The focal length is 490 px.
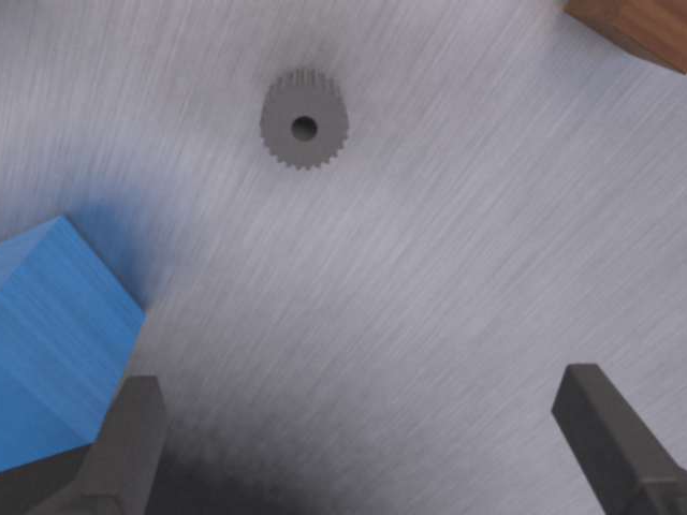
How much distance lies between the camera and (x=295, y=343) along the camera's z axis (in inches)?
9.86

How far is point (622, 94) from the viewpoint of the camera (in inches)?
7.49

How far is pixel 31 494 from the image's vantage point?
31.3 centimetres

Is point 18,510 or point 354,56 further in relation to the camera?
point 18,510

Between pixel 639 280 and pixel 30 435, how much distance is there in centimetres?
26.7

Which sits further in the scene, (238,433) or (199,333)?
(238,433)

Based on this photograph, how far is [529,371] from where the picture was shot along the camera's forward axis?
27.2 cm

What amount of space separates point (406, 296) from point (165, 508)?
23.6 cm

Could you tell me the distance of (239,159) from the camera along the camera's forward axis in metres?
0.193

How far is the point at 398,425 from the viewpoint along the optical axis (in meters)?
0.292

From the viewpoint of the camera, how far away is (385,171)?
0.200 metres

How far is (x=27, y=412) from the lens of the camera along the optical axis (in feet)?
0.529

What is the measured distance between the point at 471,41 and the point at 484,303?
0.121 metres

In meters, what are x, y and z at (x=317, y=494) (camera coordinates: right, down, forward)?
(-0.018, 0.159, 0.328)

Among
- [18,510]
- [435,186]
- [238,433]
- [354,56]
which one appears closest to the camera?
[354,56]

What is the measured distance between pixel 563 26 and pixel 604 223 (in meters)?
0.089

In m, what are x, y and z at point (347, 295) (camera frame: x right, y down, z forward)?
(0.001, 0.018, 0.235)

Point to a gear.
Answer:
[304, 133]
